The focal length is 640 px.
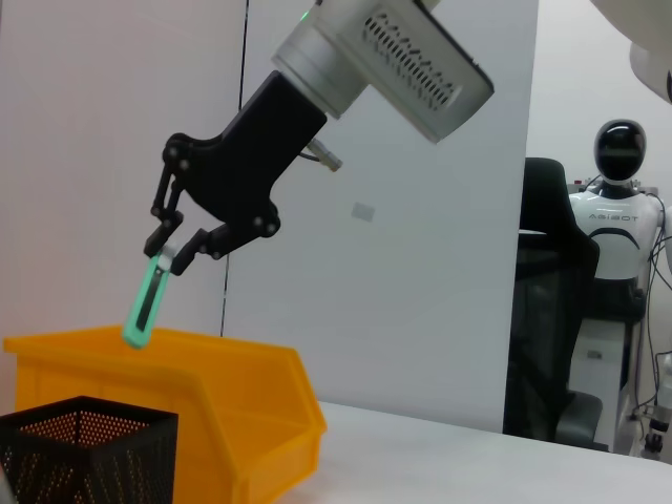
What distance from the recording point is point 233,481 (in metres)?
0.406

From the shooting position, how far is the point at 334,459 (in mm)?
642

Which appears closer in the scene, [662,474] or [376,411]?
[662,474]

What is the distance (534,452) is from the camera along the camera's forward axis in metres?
0.720

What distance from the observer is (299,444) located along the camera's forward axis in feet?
1.608

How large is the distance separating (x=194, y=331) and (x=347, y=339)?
0.206 meters

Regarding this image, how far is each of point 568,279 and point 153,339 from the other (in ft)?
3.942

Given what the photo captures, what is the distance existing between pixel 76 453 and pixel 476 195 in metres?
0.628

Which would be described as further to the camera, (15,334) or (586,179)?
(586,179)

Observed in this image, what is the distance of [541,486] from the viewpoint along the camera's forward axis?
24.02 inches

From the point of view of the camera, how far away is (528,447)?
732 millimetres

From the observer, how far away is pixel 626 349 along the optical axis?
7.634 feet

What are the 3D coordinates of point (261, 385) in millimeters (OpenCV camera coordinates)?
(-57, 112, 545)

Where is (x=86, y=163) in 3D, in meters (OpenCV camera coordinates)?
(-0.246, -0.093, 0.654)

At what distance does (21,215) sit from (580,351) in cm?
219.7

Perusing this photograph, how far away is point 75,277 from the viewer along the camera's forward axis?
653 mm

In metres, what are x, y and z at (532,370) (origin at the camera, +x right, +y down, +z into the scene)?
(0.490, 0.278, 1.547)

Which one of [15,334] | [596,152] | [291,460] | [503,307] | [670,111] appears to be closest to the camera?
[291,460]

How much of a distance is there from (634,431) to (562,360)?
3.539 ft

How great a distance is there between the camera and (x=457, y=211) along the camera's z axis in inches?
32.58

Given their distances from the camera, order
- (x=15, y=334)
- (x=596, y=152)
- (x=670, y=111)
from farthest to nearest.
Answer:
(x=670, y=111), (x=596, y=152), (x=15, y=334)

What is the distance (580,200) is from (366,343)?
1.632m

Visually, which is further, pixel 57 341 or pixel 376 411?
pixel 376 411
